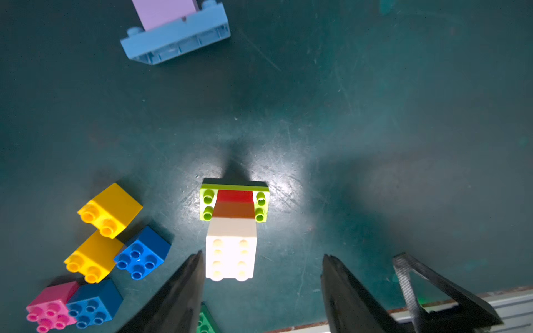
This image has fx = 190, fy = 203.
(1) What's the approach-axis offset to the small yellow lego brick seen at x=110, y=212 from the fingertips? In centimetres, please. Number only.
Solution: 5.3
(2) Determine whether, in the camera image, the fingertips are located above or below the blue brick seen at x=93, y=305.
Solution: above
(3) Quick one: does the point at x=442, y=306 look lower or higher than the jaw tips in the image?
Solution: lower
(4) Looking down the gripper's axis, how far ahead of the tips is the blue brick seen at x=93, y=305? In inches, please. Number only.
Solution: 1.5
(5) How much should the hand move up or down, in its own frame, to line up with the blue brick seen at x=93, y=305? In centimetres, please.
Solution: down by 10.8
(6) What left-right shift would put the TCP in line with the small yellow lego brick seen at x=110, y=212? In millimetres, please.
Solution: left by 122
